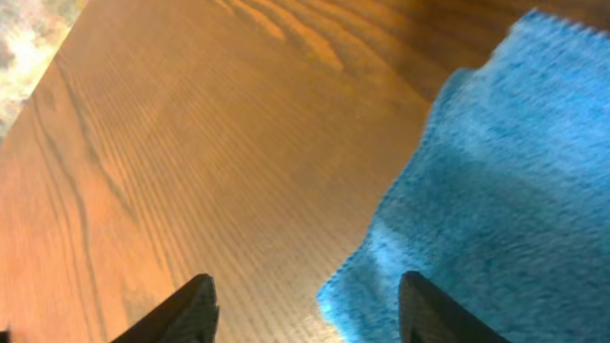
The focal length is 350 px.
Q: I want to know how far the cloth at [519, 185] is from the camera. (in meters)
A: Roughly 0.10 meters from the viewpoint.
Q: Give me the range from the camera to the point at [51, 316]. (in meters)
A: Roughly 0.31 meters.
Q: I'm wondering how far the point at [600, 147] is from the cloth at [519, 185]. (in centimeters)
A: Around 2 centimeters, point to point.
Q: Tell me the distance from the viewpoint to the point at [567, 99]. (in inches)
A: Somewhere near 4 inches.
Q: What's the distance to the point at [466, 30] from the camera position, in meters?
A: It's about 0.17 meters away.
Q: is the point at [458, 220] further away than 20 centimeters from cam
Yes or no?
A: No
